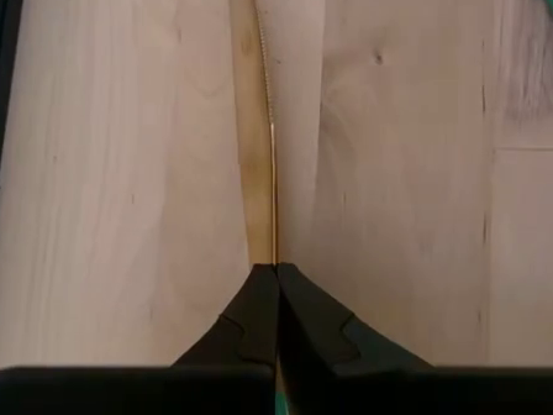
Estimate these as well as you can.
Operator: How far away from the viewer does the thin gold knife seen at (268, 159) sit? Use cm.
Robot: 10.9
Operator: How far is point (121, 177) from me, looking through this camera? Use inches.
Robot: 4.5
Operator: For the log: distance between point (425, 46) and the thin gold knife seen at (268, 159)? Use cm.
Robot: 5.2
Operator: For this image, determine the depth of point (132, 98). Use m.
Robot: 0.116
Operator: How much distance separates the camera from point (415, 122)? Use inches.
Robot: 4.3
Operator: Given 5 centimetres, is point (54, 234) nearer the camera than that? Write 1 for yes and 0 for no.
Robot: 0
